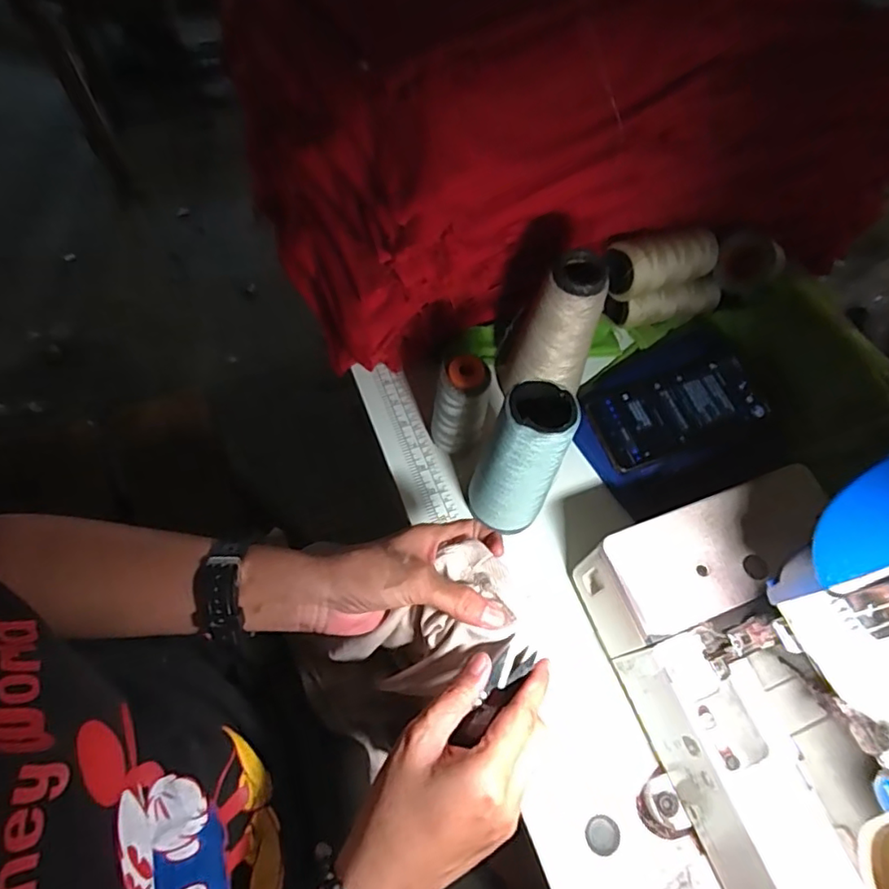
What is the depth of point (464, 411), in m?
0.487
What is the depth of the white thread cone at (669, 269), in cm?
56.8
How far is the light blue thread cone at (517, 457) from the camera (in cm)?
45.0
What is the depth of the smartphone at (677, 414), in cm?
54.4
